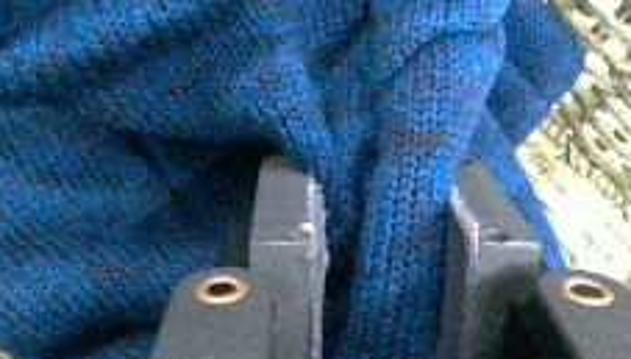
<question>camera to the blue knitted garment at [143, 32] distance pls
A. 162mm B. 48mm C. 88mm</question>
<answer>C. 88mm</answer>
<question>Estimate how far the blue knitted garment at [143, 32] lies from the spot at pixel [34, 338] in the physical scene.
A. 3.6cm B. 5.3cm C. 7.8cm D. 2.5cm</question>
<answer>B. 5.3cm</answer>
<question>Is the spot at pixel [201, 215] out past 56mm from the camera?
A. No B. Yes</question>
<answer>B. Yes</answer>
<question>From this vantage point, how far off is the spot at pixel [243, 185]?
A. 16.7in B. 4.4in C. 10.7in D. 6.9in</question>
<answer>B. 4.4in</answer>
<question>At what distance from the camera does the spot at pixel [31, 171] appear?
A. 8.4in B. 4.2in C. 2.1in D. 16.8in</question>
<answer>B. 4.2in</answer>
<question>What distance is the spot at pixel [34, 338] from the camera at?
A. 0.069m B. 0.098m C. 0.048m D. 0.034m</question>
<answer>B. 0.098m</answer>
